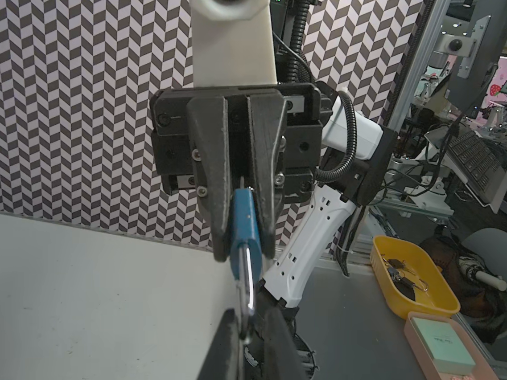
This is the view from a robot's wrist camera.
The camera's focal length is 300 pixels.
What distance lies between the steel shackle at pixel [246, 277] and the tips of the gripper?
1.4 centimetres
